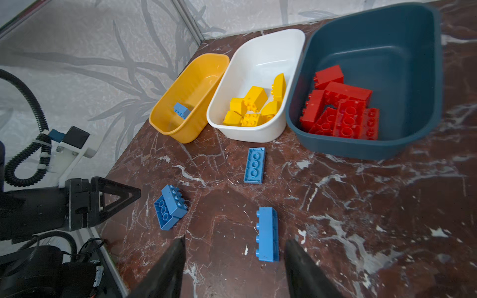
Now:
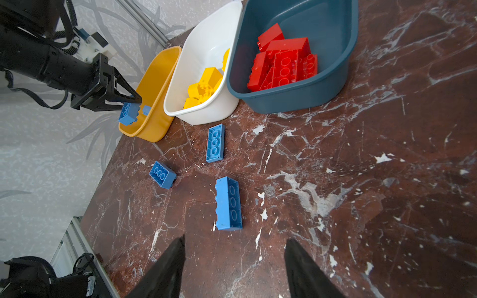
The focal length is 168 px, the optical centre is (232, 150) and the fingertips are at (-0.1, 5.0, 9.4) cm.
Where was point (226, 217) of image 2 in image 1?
[269, 249]
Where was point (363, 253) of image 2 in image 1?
out of view
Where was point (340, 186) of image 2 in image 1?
[390, 248]
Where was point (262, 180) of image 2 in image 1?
[304, 218]
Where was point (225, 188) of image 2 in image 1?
[269, 218]
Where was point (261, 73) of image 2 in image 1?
[317, 111]
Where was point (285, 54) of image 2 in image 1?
[349, 102]
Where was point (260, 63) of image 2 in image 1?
[316, 101]
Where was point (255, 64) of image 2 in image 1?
[310, 99]
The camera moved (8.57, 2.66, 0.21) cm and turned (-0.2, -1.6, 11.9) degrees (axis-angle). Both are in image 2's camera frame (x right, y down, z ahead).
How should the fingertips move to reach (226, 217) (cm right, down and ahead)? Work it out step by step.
Match in image 1: (269, 249)
Lens distortion: small
Without the rotation = (269, 249) rotated by (0.2, 1.6, -11.9) degrees = (294, 239)
Shift in x = 294 − 226 = 68 px
Pixels from centre = 294 − 232 = 62 px
Depth = (focal length × move right − pixels from centre × move ahead) ÷ shift = (168 × 8.57 − 62 × 0.21) ÷ 68 = (1439.76 − 13.02) ÷ 68 = 1426.74 ÷ 68 = 21.0 cm
Right of the camera ≈ -0.8 cm
Down from the camera ≈ 7.9 cm
From the fingertips = (right, down, depth) − fingertips = (-0.8, 7.9, 21.0) − (-0.1, 5.0, 9.4) = (-0.7, 2.9, 11.6) cm
Would the fingertips close on that exact spot? no
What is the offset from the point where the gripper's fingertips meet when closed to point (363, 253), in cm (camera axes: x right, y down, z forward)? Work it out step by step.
Match in image 1: out of view, so can't triangulate
Depth by eye ≈ 15.6 cm
Right of the camera ≈ 12.3 cm
Down from the camera ≈ 9.0 cm
From the fingertips = (right, down, depth) − fingertips = (12.3, 9.0, 15.6) − (-0.1, 5.0, 9.4) = (12.4, 4.0, 6.2) cm
Would the fingertips close on that exact spot? no
